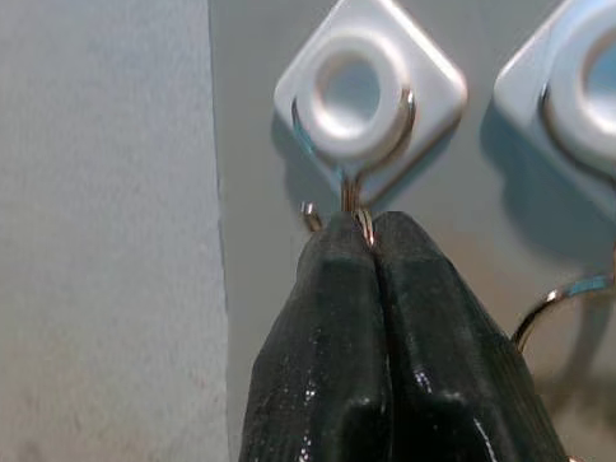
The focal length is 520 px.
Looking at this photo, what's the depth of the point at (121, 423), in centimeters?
23.1 cm
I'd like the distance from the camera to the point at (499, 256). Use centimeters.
11.5 cm
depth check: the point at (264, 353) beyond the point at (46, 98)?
no
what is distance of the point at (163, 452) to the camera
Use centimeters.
21.4 cm
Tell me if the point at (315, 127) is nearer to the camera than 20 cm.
yes
